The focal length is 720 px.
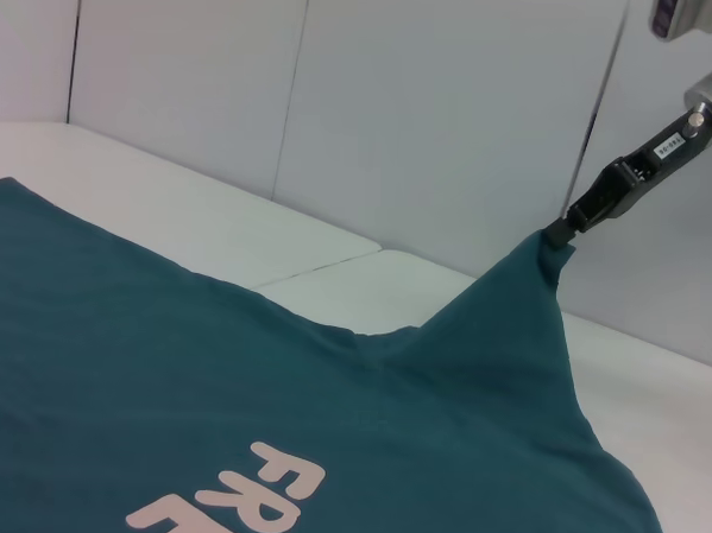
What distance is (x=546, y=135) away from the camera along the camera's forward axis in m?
0.806

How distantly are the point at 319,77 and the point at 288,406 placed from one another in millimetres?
568

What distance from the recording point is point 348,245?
0.880m

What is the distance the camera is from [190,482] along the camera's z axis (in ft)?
1.224

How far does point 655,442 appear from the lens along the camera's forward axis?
560mm

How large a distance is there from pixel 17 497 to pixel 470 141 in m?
0.641

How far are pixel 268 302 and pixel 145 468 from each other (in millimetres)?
245

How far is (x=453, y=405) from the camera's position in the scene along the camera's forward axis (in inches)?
20.18

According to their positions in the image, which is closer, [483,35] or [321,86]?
[483,35]

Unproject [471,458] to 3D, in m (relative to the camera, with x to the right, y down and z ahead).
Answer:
(0.072, 0.121, 0.457)

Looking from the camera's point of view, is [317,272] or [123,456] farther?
[317,272]

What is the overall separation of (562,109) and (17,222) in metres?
0.564

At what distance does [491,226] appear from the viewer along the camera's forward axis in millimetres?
852

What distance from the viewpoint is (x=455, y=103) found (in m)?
0.848

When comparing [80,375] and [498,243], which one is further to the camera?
[498,243]

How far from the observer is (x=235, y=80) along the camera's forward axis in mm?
988

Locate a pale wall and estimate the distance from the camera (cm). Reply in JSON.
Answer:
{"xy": [453, 97], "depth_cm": 84.8}

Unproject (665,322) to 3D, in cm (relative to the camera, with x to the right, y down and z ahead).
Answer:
(32.9, 6.0, 78.2)
